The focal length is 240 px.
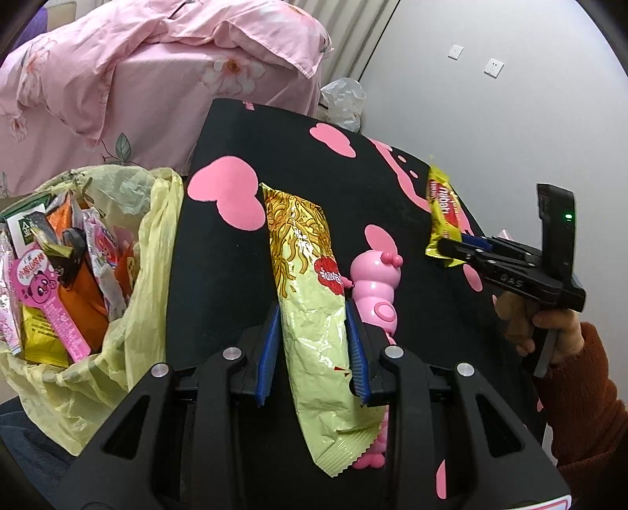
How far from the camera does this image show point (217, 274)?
139 mm

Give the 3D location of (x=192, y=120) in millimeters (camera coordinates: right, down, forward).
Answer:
(-215, -236, 352)

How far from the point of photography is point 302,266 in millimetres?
114

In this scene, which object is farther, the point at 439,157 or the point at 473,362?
the point at 439,157

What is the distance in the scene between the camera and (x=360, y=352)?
81 mm

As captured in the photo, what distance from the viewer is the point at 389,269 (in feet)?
0.507

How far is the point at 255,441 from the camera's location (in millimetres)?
90

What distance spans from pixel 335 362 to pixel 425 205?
0.320 m

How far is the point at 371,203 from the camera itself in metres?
0.266

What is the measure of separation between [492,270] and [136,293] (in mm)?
267

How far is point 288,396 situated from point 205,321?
0.061m

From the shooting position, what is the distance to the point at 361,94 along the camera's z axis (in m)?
1.504

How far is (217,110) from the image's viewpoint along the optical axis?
0.266 meters

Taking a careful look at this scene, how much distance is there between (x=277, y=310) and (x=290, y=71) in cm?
38.7

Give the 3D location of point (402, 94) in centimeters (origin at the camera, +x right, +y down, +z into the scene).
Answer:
(57.7, -99.1, 121.8)

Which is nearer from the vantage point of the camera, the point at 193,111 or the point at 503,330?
the point at 503,330

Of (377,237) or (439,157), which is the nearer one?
(377,237)

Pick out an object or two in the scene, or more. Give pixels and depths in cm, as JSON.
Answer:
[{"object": "yellow trash bag", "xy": [153, 275], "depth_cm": 12.1}, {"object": "wafer wrapper", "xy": [442, 208], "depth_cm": 24.2}, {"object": "pink caterpillar toy", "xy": [377, 290], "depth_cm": 14.9}]
